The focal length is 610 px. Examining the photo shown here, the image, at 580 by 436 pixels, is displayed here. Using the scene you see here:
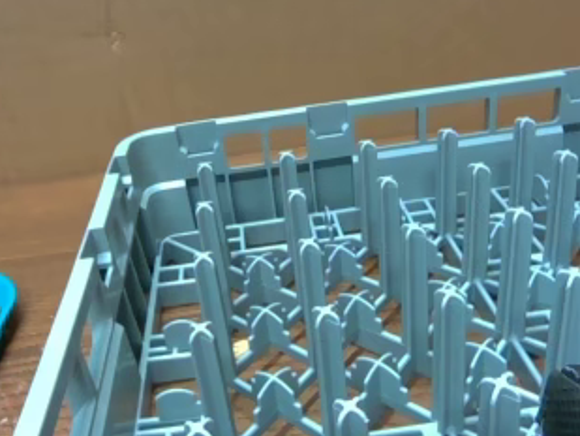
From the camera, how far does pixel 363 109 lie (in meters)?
0.438

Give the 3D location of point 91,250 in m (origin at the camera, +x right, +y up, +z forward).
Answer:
(-0.102, -0.017, 0.308)

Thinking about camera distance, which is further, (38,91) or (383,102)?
(38,91)

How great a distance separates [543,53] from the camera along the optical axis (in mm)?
593

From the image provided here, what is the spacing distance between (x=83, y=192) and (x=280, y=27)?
251mm

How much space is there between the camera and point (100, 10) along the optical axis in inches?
21.61

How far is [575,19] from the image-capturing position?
57.7 cm

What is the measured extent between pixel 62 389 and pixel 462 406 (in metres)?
0.174

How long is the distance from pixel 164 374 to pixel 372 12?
38.5 cm

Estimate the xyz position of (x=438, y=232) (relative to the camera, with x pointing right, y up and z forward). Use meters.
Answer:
(0.105, -0.009, 0.444)

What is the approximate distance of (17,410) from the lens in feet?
1.149

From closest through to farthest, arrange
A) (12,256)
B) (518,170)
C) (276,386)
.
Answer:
(276,386) → (518,170) → (12,256)

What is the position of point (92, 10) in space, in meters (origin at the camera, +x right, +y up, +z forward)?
(-0.185, 0.195, 0.549)

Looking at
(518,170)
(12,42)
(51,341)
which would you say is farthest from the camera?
(12,42)

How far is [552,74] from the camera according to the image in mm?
435

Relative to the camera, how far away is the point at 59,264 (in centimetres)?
48.3

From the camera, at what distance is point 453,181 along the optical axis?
433 mm

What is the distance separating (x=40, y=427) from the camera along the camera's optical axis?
20.3 centimetres

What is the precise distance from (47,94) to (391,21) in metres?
0.344

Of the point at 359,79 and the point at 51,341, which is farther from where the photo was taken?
the point at 359,79

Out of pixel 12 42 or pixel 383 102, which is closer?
pixel 383 102

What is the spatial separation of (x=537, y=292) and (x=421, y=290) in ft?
0.312
